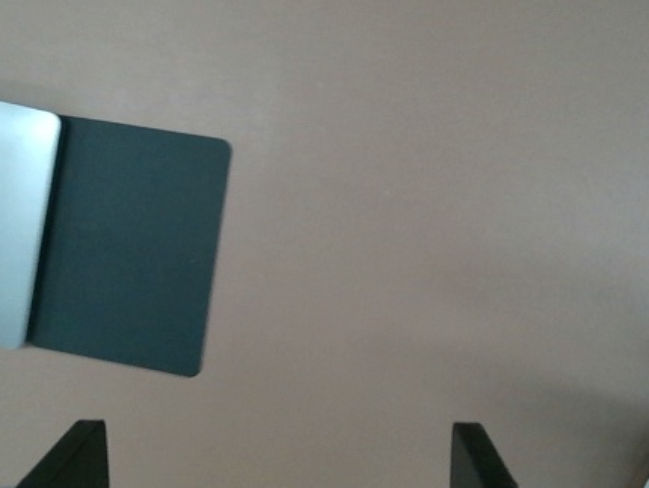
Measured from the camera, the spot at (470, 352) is 19.4 inches away.
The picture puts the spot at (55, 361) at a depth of 20.4 inches.
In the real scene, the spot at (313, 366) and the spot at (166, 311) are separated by 5.3 inches, point to point.
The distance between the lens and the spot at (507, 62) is 18.4 inches.
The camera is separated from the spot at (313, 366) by 19.8 inches.
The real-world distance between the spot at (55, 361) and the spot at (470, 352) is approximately 14.3 inches.
